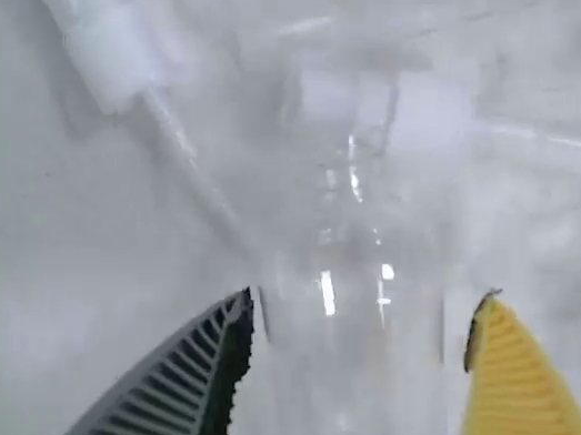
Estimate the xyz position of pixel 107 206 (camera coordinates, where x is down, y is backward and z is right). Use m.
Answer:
(-0.003, -0.143, -0.052)

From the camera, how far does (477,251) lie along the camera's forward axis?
0.143 meters

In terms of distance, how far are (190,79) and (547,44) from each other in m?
0.097

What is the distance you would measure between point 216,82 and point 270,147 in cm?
2.3

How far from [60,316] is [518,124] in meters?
0.143

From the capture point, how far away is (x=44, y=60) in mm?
136

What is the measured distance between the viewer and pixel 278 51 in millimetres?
135

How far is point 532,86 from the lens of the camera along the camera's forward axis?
0.138 m

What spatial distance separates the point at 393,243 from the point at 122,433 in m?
0.087

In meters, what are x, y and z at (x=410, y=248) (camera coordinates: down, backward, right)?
(0.009, -0.143, 0.034)

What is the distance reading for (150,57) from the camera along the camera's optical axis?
0.110 meters

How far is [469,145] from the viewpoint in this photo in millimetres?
138

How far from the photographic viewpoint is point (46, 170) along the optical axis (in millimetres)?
141

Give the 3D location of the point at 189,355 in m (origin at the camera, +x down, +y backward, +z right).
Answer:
(0.028, -0.101, -0.020)

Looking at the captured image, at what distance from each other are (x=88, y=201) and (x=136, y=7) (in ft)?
0.187

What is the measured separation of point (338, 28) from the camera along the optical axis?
133mm

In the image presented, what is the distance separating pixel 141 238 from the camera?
0.145 meters

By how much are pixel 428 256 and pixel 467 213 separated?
1.6 centimetres
